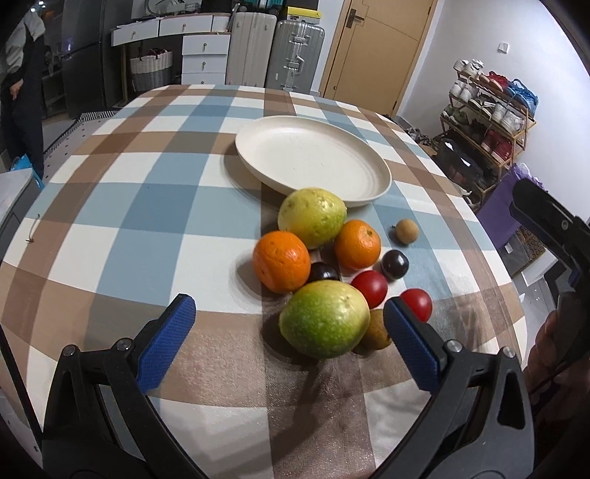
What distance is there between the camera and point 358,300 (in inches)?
4.65

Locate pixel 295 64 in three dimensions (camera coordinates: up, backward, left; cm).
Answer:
(119.3, -130.5, -5.1)

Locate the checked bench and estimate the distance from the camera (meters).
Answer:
(110, 229), 0.159 meters

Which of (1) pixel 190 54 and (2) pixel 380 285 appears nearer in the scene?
(2) pixel 380 285

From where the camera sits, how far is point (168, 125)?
297 mm

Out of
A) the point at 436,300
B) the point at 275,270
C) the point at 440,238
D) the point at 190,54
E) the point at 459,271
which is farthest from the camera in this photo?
the point at 190,54

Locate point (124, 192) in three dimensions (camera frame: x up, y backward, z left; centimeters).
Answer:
(4.0, -19.0, 17.3)

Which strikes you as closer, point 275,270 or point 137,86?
point 275,270

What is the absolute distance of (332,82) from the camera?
1.871 metres

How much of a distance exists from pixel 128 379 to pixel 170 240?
0.138m

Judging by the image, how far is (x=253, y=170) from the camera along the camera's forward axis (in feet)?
0.697

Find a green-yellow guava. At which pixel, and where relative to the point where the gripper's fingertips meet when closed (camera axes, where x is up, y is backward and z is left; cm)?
(311,217), offset (4.4, -2.8, -1.6)

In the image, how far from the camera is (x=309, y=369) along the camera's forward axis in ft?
0.415

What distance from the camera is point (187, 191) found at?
0.209 metres

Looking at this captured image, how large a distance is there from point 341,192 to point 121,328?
0.248 metres

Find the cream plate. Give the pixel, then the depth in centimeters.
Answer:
[313, 162], 28.2 centimeters

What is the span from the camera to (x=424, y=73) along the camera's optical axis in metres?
1.632

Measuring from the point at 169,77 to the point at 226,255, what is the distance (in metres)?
1.889

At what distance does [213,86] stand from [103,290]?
536mm

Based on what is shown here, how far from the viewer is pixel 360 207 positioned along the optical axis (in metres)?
0.247
